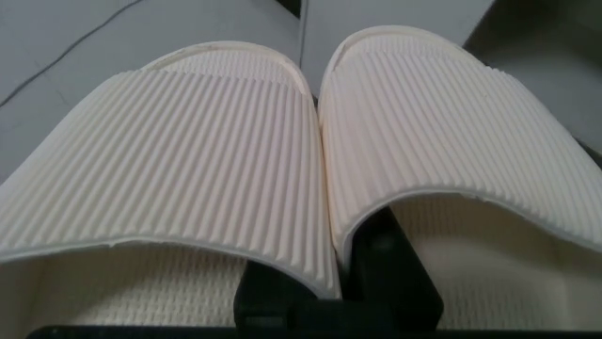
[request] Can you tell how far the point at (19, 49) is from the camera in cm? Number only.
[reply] 93.2
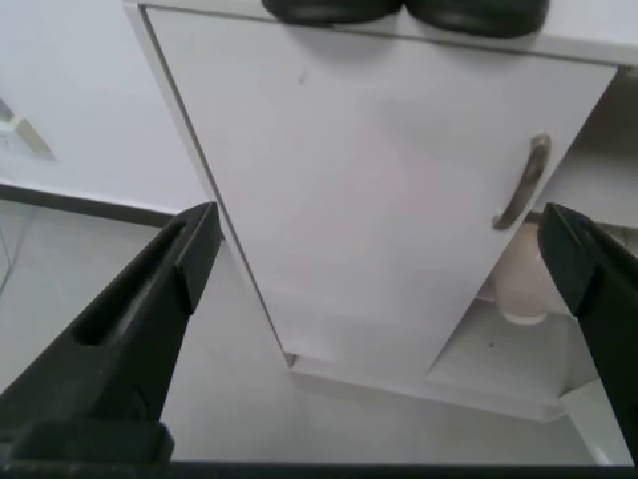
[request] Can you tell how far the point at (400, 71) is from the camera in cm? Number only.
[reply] 23.4
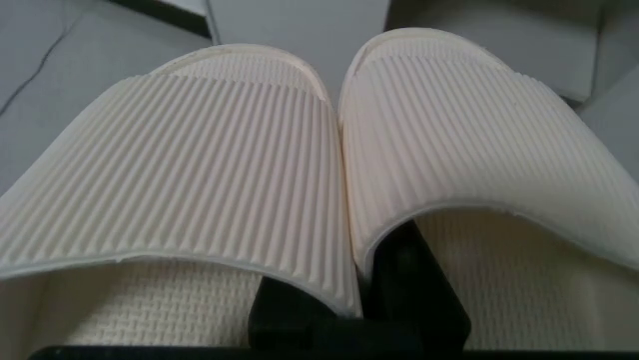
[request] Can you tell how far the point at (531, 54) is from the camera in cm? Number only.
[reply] 44.0
